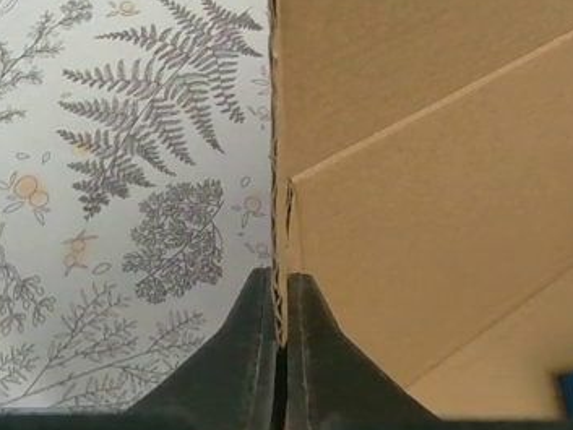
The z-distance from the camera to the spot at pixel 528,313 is 392 millimeters.
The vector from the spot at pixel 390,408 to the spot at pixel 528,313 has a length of 338 millimeters.
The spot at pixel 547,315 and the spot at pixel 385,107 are 289 millimeters apart.
